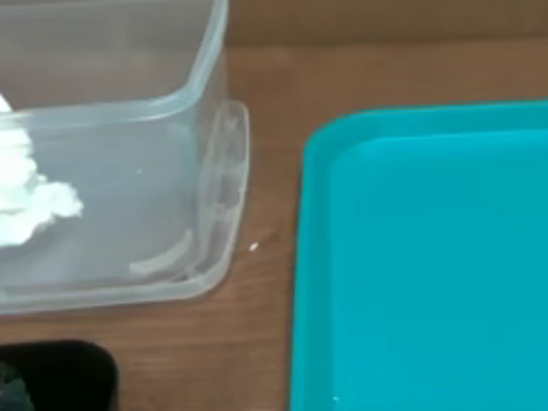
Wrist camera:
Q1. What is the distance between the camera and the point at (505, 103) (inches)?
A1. Approx. 19.4 in.

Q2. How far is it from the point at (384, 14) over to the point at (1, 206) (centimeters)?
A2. Approx. 34.6 cm.

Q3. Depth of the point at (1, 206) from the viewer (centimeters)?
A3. Approx. 35.9 cm.

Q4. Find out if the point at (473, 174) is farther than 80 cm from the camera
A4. No.

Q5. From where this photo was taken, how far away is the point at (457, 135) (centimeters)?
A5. Approx. 45.6 cm.

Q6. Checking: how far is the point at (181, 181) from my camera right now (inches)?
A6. Approx. 13.4 in.

